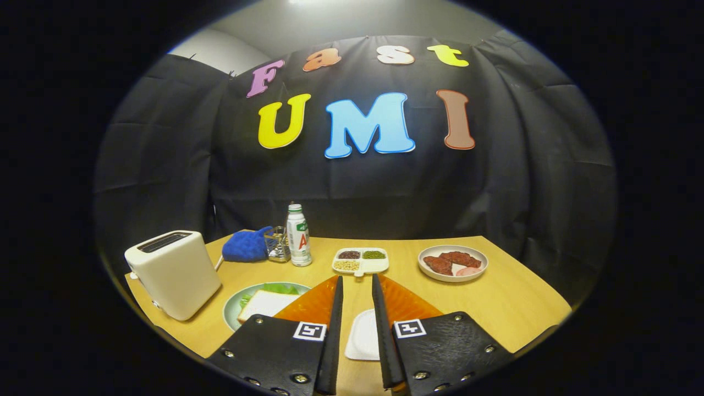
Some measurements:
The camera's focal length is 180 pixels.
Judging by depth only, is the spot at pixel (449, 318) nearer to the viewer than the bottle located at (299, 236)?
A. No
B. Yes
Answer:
B
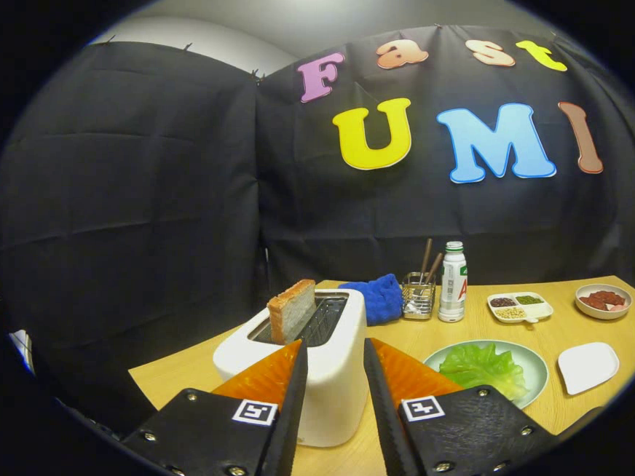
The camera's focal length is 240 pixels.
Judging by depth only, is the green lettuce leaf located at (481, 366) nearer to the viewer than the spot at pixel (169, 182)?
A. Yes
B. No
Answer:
A
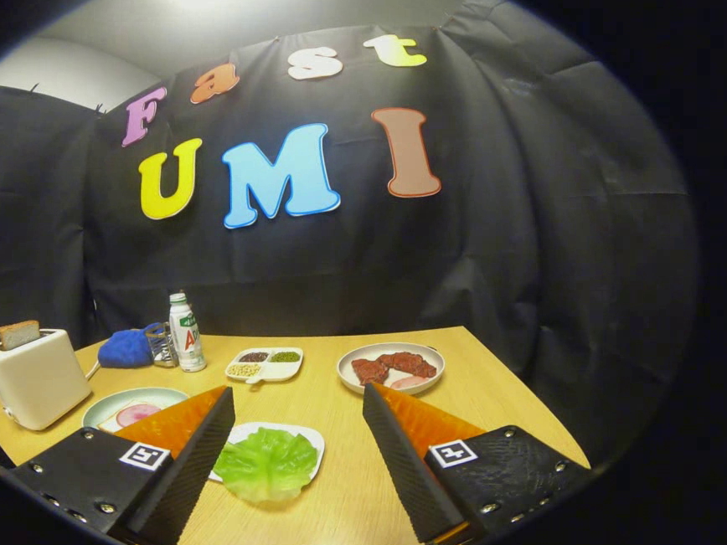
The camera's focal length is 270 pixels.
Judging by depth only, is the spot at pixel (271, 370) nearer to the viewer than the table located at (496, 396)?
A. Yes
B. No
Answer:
B
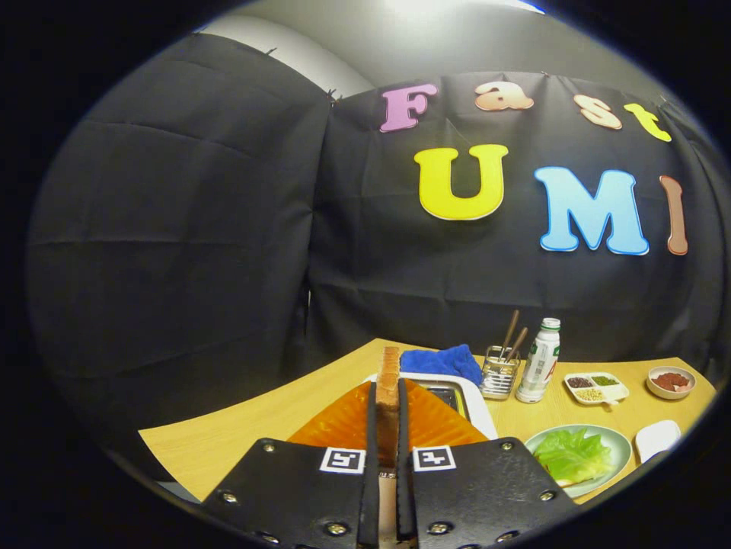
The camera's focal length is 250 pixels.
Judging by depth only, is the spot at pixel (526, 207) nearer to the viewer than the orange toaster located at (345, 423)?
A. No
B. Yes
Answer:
A
